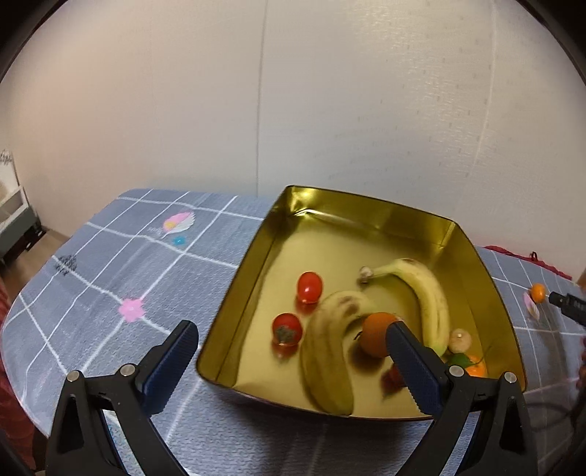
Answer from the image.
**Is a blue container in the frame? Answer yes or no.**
no

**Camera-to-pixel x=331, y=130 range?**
0.330 m

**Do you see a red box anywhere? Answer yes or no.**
no

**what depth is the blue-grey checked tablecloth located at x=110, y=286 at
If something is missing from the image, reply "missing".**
0.212 m

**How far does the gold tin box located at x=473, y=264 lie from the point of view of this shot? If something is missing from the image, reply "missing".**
0.231 m

